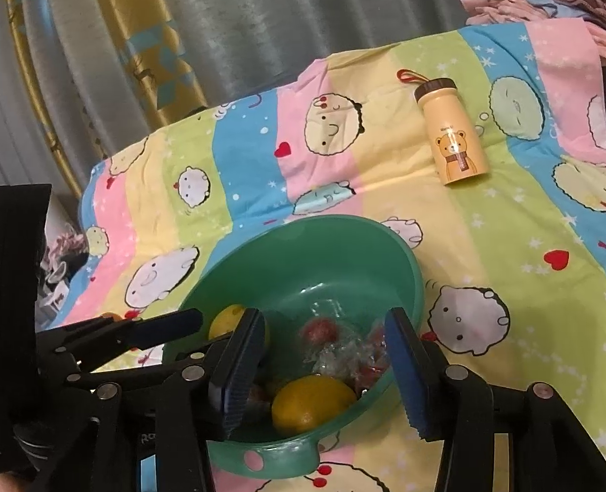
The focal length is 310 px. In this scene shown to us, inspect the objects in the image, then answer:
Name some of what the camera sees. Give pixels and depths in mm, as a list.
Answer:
- yellow bear bottle [452, 136]: 331 mm

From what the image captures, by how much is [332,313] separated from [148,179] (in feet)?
1.584

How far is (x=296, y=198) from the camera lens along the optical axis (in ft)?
1.634

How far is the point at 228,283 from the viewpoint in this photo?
0.292 meters

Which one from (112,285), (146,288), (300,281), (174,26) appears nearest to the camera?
(300,281)

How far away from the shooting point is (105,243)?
0.629 m

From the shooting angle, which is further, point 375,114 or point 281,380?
point 375,114

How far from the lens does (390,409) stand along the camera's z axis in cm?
16.7

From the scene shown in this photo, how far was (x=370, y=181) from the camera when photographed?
45.8 centimetres

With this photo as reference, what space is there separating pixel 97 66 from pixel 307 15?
0.765 meters

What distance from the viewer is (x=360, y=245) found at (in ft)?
0.851

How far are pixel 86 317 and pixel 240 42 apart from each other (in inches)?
32.20

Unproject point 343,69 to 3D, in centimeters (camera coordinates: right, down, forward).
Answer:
(5.7, -26.7, 40.2)

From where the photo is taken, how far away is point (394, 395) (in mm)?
151

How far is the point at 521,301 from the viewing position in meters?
0.204

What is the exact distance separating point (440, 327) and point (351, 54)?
39.7cm

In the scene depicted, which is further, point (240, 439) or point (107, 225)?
point (107, 225)

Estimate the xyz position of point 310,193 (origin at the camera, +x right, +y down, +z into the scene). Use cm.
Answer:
(1.2, -8.5, 48.6)
